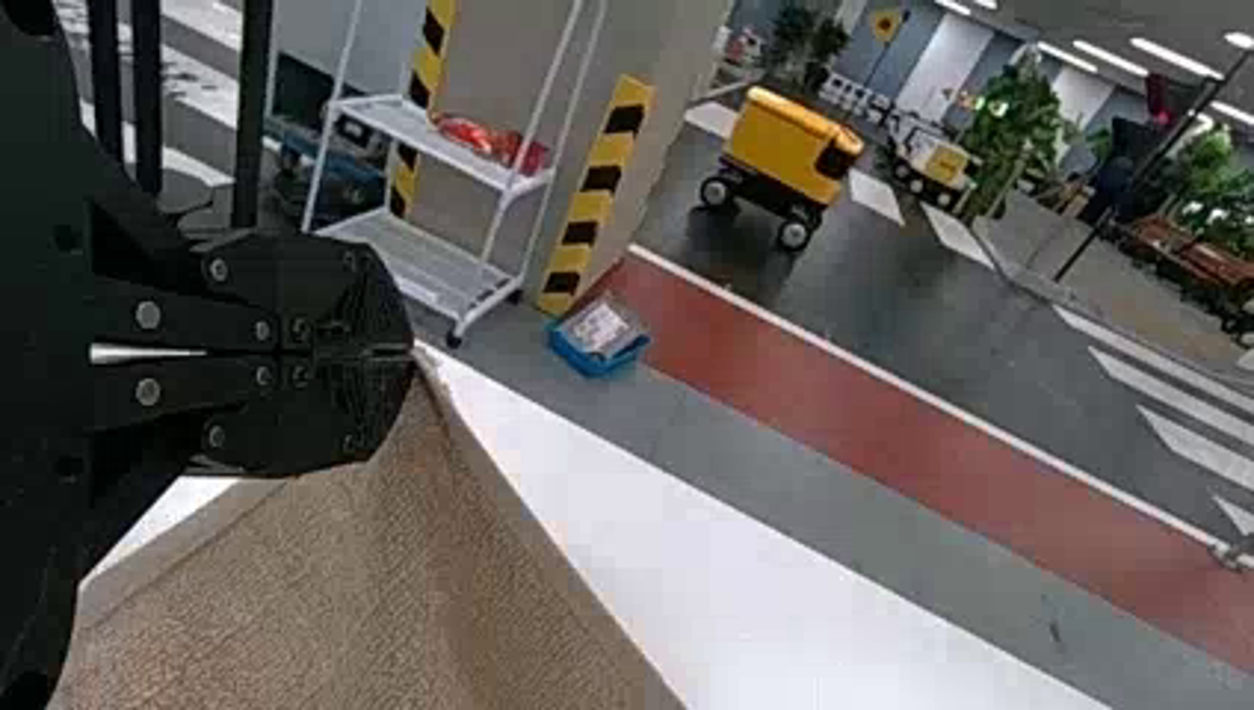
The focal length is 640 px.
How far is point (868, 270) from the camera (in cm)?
423.4
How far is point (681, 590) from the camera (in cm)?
36.0
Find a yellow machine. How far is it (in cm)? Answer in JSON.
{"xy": [791, 152], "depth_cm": 364.6}
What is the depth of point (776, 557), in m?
0.410
